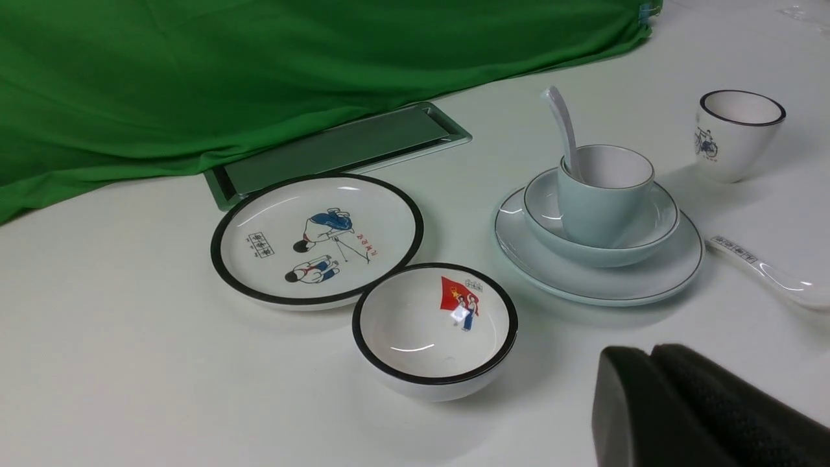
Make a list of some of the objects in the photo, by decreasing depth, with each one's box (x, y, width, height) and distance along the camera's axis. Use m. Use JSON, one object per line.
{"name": "green metal tray", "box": [205, 102, 266, 109], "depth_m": 0.694}
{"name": "green cloth", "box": [0, 0, 650, 223], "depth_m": 0.606}
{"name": "white cup", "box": [694, 90, 93, 93], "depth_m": 0.563}
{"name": "white plate", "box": [211, 174, 212, 137], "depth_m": 0.551}
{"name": "light blue bowl", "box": [523, 167, 157, 100], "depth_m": 0.511}
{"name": "white plate", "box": [493, 189, 212, 118], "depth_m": 0.499}
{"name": "white spoon", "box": [706, 235, 124, 76], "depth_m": 0.485}
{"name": "light blue cup", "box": [557, 145, 97, 103], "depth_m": 0.472}
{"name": "white spoon", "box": [542, 86, 42, 95], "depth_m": 0.471}
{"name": "white bowl", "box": [352, 263, 165, 138], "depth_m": 0.451}

